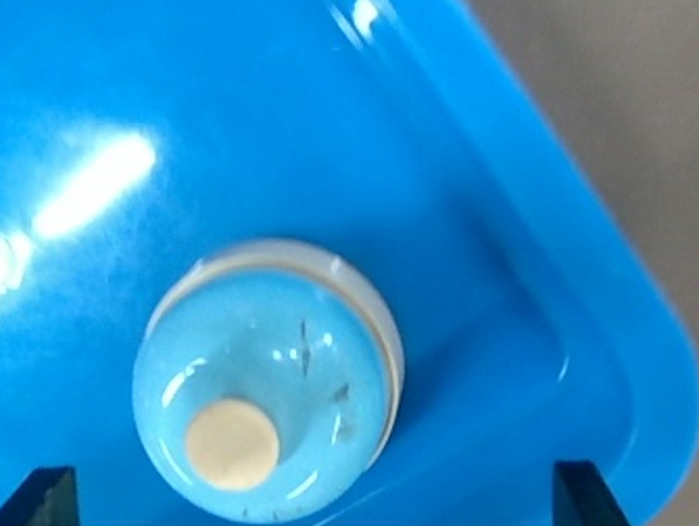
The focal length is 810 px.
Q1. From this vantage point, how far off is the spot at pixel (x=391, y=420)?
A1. Approximately 19.2 cm.

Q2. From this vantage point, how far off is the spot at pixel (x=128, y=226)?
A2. Approximately 20.5 cm.

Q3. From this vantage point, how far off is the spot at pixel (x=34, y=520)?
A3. Approximately 13.6 cm.

